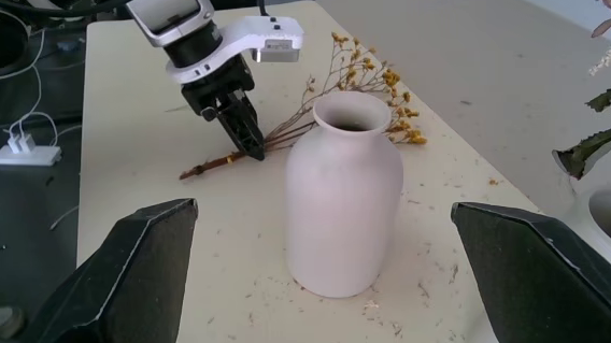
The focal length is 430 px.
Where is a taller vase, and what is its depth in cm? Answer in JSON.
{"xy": [343, 166], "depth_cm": 24.1}
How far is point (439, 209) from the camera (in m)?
0.380
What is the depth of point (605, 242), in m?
0.175
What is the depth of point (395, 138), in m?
0.461
